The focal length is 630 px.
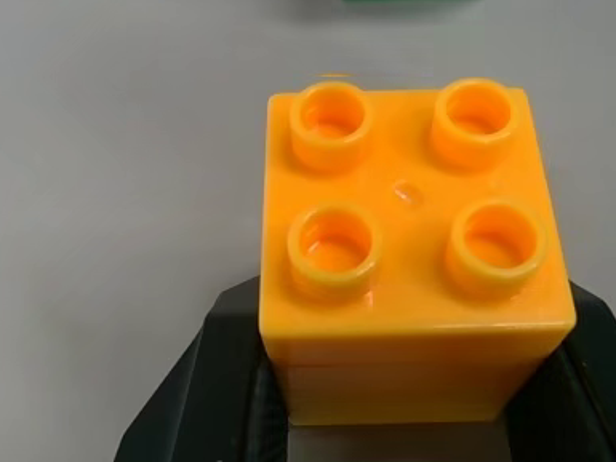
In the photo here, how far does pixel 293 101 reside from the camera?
0.263 feet

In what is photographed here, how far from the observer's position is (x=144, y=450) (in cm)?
6.4

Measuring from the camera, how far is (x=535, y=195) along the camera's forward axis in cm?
7.3

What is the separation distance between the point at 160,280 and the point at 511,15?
0.09m

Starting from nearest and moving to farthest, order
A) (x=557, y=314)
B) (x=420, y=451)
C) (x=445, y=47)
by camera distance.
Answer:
(x=557, y=314) < (x=420, y=451) < (x=445, y=47)

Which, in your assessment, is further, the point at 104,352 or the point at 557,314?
the point at 104,352

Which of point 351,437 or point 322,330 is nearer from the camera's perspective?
point 322,330

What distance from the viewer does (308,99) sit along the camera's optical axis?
7.7 centimetres

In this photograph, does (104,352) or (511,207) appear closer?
(511,207)

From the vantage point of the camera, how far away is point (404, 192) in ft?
0.24

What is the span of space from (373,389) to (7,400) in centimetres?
5.9

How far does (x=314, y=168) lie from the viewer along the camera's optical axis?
0.249ft

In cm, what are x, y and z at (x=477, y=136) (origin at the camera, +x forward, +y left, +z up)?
(7.3, -2.0, 1.1)

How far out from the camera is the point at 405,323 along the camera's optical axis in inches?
2.58

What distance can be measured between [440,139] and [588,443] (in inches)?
1.47

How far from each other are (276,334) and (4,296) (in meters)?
0.07

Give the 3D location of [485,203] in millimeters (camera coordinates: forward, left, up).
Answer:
(68, -19, 3)

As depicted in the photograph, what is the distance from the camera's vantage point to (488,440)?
3.36 inches

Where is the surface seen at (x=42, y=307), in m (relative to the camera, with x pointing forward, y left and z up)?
(0.108, 0.045, -0.013)

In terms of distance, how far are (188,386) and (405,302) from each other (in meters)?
0.03

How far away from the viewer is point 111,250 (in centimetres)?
11.2

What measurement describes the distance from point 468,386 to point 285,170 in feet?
0.12

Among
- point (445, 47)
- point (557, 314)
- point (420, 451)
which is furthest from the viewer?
point (445, 47)
